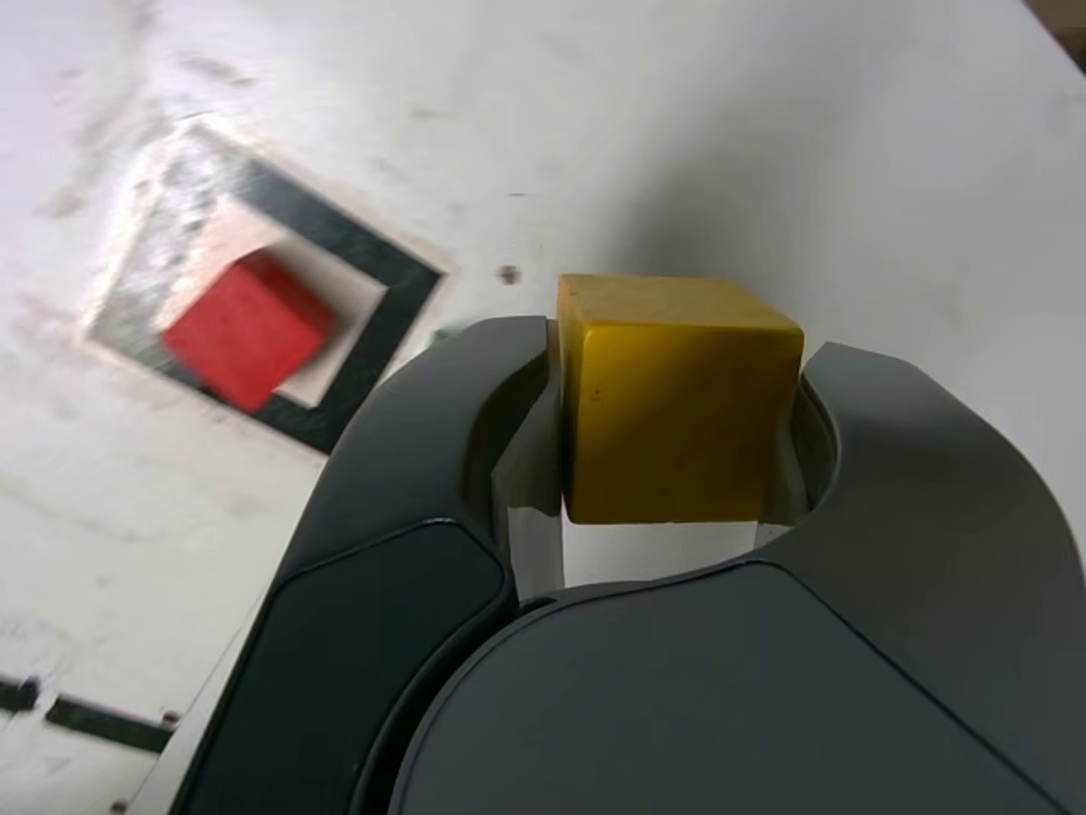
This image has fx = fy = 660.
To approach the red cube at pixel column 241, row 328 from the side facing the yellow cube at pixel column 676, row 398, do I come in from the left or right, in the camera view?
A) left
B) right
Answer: B
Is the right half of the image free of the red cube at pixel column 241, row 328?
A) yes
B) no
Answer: A
